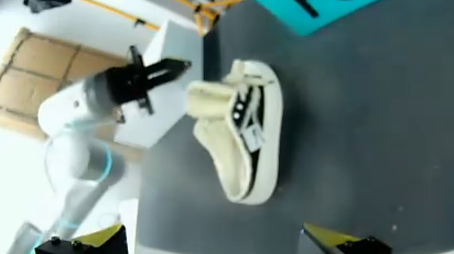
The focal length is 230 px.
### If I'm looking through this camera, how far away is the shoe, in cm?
about 33.4 cm

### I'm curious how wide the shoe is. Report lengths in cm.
about 14.0 cm

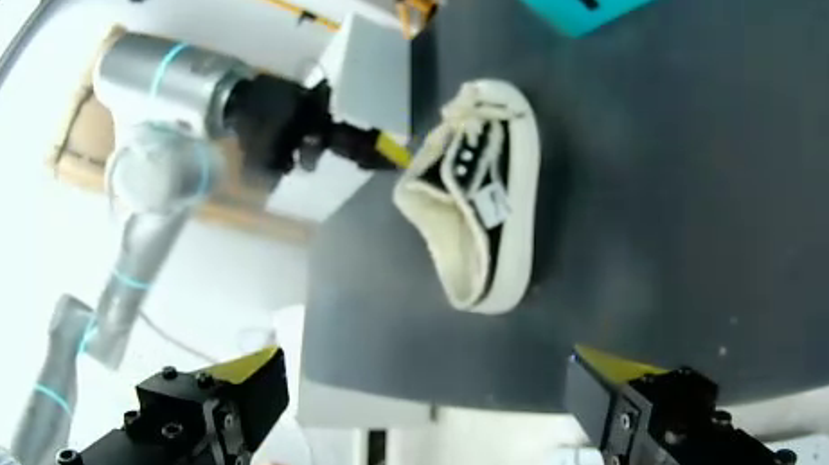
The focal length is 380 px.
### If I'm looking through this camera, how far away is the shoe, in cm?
about 33.5 cm

